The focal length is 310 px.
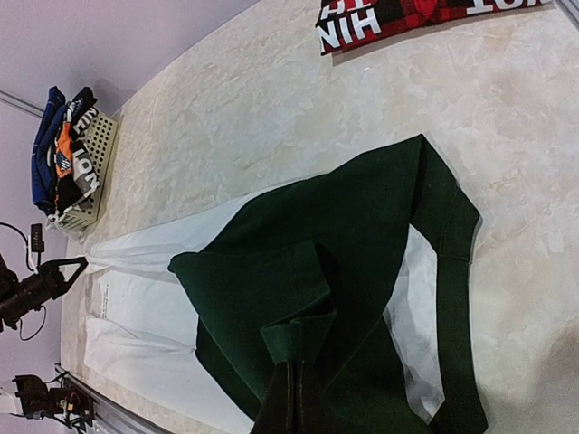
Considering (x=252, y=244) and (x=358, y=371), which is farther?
(x=252, y=244)

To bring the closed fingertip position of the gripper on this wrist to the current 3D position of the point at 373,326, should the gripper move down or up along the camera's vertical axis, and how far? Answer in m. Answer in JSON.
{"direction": "down", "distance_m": 0.034}

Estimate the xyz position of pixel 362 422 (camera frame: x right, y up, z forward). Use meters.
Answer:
(0.054, -0.158, 0.195)

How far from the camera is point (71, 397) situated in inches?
18.14

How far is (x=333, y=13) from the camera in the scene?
1.000ft

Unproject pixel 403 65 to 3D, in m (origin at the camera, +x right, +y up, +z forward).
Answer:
(0.116, 0.156, 0.281)

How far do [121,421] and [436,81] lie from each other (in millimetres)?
664

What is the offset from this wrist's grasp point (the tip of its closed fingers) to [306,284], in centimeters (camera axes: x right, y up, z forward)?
(1.1, -0.3, 15.3)

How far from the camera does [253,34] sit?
0.449 m

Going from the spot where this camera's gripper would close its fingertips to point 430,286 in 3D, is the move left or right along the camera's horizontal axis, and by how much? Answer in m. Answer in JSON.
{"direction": "right", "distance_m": 0.106}

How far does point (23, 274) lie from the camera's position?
0.614 metres

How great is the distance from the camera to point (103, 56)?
1.909 feet

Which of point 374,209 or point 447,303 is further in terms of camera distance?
point 374,209

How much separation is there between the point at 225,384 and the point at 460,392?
0.219 m

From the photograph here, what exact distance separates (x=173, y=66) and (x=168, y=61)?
0.221ft

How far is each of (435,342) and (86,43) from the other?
83.6 centimetres

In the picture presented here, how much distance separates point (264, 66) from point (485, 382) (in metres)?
0.445

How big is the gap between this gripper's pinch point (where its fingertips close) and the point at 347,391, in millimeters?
152

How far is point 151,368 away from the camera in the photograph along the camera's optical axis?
1.225 ft

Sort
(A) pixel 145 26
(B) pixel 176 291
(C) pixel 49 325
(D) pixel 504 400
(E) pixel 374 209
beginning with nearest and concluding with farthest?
1. (D) pixel 504 400
2. (E) pixel 374 209
3. (B) pixel 176 291
4. (A) pixel 145 26
5. (C) pixel 49 325

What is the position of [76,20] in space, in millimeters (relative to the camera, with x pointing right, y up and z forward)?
(-467, 425, 463)

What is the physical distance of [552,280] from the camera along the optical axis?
0.165 m

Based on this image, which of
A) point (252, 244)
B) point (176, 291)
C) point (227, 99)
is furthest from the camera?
point (227, 99)

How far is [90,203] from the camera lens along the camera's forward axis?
1.911 feet

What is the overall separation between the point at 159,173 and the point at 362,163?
1.167ft

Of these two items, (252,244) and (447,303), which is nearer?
(447,303)

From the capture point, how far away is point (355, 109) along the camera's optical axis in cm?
30.0
